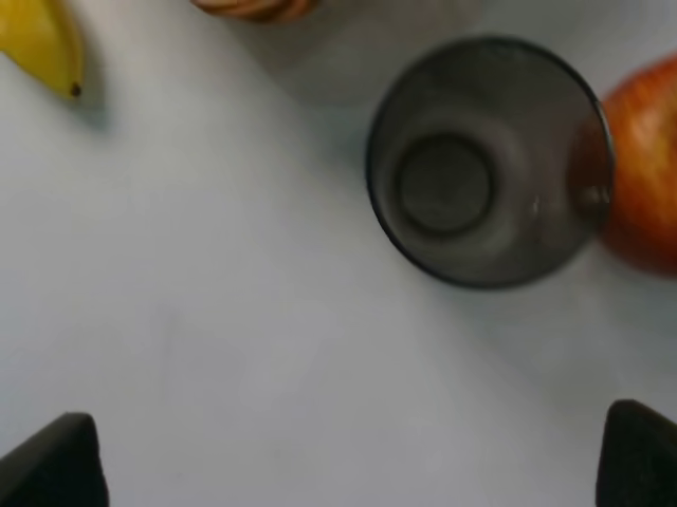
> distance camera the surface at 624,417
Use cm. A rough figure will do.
Somewhere near 11 cm.
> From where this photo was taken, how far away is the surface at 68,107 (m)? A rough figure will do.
The surface at 68,107 sits about 0.27 m away.
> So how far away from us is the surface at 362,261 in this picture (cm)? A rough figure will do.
Around 27 cm.
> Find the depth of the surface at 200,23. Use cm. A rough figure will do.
Roughly 27 cm.
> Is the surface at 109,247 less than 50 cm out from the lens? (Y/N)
Y
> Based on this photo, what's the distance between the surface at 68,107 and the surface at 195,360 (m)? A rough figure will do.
0.12 m or so.
